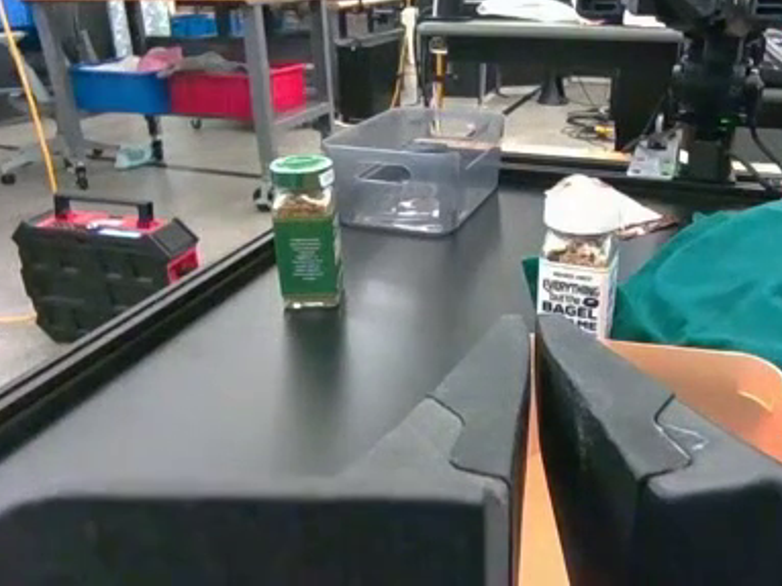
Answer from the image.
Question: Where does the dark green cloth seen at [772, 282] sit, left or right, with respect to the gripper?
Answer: Right, as far as I can tell.

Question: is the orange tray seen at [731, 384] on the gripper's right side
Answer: Yes.

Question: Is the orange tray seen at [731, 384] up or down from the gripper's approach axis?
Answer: It's down.

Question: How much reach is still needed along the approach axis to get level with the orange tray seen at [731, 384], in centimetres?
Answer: Approx. 16.6 cm.

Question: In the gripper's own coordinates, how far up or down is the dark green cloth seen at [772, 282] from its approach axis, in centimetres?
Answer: Go 12.8 cm down.

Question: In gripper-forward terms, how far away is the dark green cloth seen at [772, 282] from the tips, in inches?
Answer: Approx. 11.7 in.

